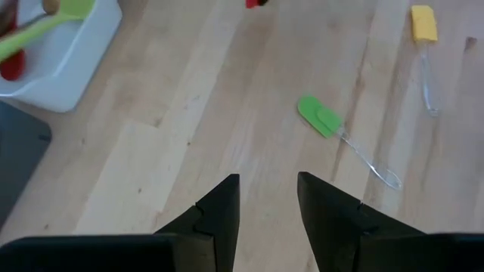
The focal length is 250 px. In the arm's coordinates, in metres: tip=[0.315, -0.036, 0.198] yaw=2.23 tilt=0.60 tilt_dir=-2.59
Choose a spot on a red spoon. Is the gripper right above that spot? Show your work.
Red spoon: at (12, 66)
Where the gripper would land: (241, 193)
Offset right in the picture ≈ -0.308 m
Offset up in the picture ≈ 0.166 m
Picture right, in the arm's axes = (cos(yaw), sin(yaw)) = (cos(2.23), sin(2.23)) = (-0.612, 0.790)
Picture up, in the arm's axes = (-sin(yaw), cos(yaw)) = (-0.790, -0.612)
Move = offset right * picture right + offset up * picture up = -0.308 * (-0.612, 0.790) + 0.166 * (-0.790, -0.612) = (0.057, -0.345) m
New position = tip + move = (0.315, -0.036) + (0.057, -0.345) = (0.372, -0.381) m
Length of the move = sqrt(0.057^2 + (-0.345)^2) = 0.350 m
Lined up (within 0.02 m)? 0.350 >= 0.02, so no
